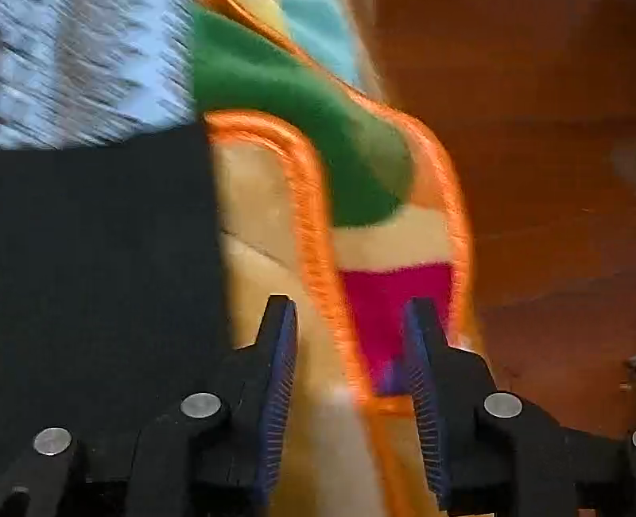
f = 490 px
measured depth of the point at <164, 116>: 16cm.
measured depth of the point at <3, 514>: 6cm.
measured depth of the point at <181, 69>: 17cm.
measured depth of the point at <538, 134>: 95cm.
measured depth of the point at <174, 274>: 15cm.
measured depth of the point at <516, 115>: 97cm.
